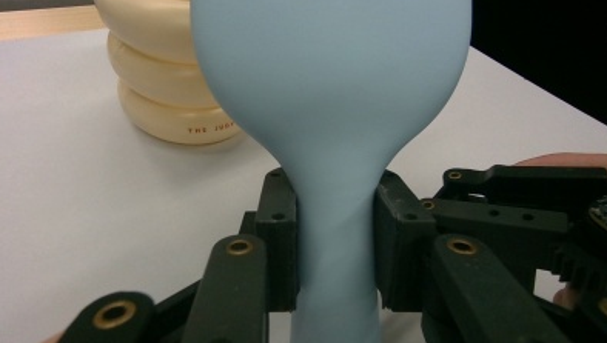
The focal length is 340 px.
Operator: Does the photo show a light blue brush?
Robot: Yes.
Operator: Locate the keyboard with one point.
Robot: I don't see a keyboard.
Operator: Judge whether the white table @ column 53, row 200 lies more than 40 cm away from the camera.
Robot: No.
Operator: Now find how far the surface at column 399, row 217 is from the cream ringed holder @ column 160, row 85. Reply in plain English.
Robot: That's roughly 17.6 cm.
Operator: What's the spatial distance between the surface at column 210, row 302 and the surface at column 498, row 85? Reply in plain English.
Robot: About 44.7 cm, straight-line.
